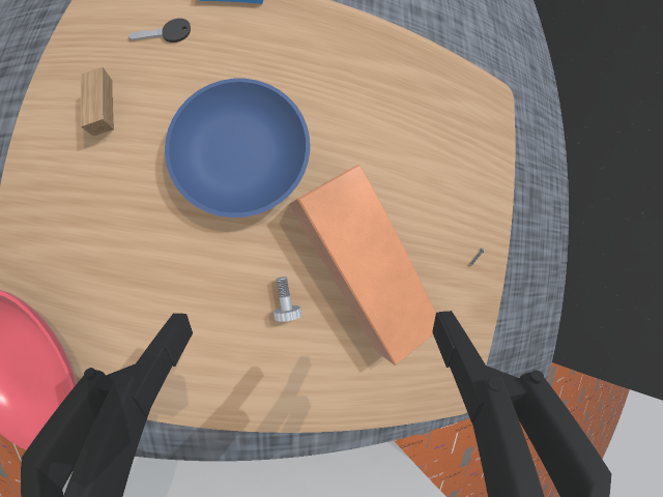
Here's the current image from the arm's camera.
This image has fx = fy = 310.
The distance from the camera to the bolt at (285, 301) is 20.4 cm.
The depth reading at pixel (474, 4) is 27.5 cm.
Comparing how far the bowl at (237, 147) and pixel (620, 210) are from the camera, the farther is pixel (620, 210).
